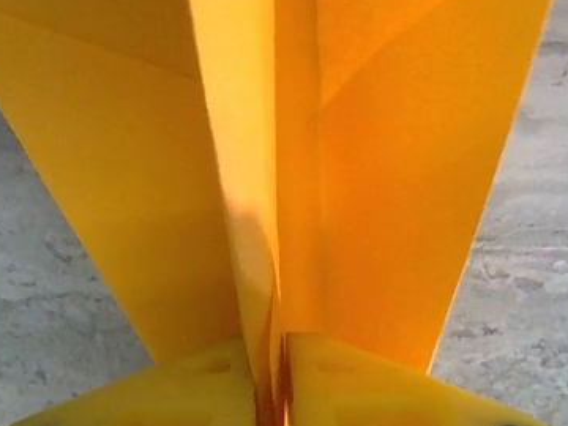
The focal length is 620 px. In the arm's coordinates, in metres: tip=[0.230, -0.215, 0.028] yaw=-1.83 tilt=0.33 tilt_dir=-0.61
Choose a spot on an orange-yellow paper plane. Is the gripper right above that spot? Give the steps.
Orange-yellow paper plane: at (298, 43)
Going straight down, the gripper lands at: (261, 325)
Error right in the image ≈ 0.005 m
Error up in the image ≈ 0.049 m
Image right, in the arm's axes = (cos(yaw), sin(yaw)) = (cos(-1.83), sin(-1.83)) = (-0.256, -0.967)
Image up, in the arm's axes = (-sin(yaw), cos(yaw)) = (0.967, -0.256)
Move = error right · image right + error up · image up = 0.005 · (-0.256, -0.967) + 0.049 · (0.967, -0.256) = (0.046, -0.017) m
Target = tip + move = (0.230, -0.215) + (0.046, -0.017) = (0.276, -0.232) m
Distance to move = √(0.046² + (-0.017)²) = 0.049 m
Lined up (within 0.02 m)? 0.049 ≥ 0.02, so no
